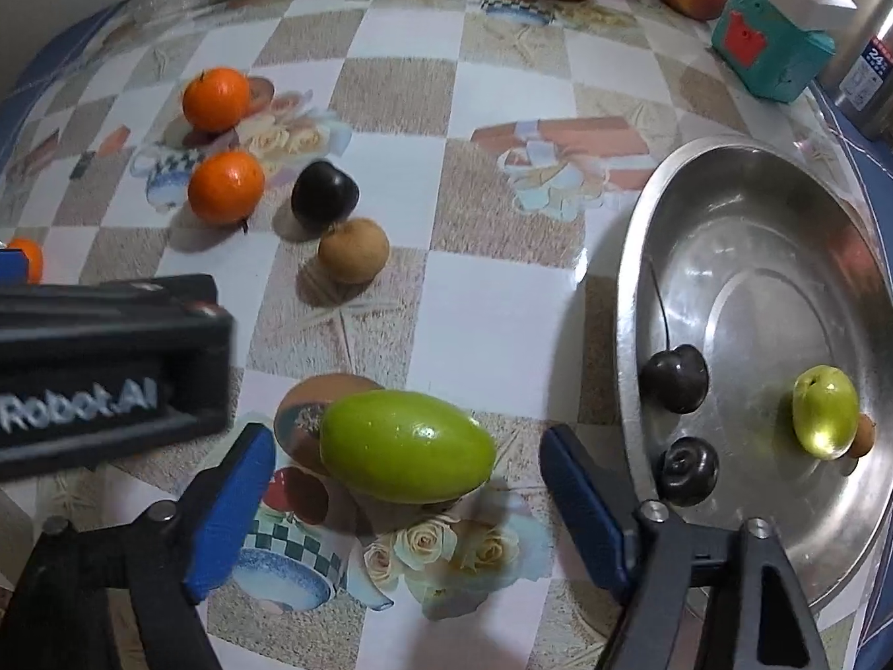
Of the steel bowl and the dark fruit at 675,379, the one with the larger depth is the steel bowl.
